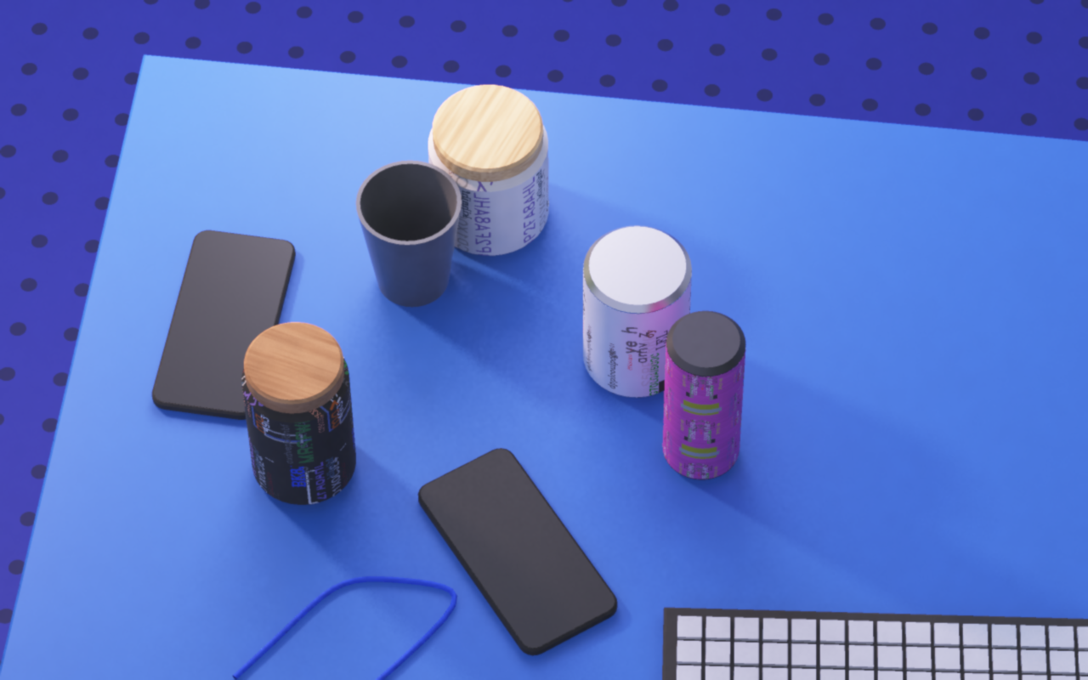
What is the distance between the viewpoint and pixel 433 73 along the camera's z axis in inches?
147.41

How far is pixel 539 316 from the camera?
2.750 m

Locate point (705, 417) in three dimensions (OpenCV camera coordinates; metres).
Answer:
(0.109, 0.052, 2.602)

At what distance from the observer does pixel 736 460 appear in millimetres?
2673

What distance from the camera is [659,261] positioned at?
8.663 feet

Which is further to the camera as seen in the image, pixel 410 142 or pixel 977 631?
pixel 410 142

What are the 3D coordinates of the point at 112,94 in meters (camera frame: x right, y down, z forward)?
(-0.415, -0.236, 3.732)

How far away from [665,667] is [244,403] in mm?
333

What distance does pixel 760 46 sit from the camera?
148.06 inches

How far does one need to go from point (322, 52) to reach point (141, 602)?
1.233 meters

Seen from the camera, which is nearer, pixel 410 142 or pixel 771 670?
pixel 771 670

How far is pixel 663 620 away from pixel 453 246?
1.045ft

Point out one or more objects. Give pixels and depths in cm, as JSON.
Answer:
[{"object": "cup", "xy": [410, 229], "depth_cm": 276.5}]

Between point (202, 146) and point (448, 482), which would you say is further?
point (202, 146)

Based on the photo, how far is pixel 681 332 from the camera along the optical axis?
2.577m

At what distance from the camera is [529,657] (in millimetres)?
2589

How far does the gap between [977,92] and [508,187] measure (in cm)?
111.3

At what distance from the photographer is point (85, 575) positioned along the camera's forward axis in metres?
2.629
